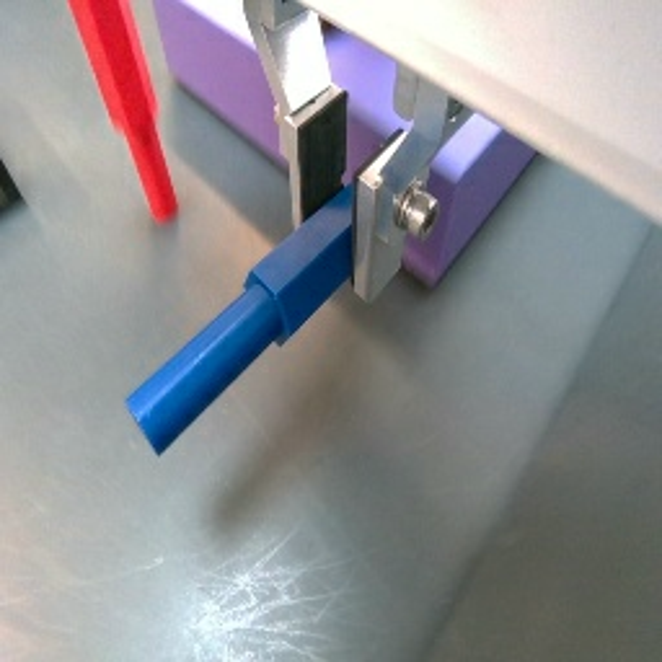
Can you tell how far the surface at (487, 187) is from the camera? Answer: Around 195 mm.
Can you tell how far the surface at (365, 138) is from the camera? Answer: Around 185 mm.
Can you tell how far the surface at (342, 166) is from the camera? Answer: Around 151 mm.
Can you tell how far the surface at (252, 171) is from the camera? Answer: Around 248 mm.
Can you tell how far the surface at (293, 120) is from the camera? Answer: Around 130 mm.
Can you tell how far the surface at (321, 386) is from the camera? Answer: Around 179 mm.
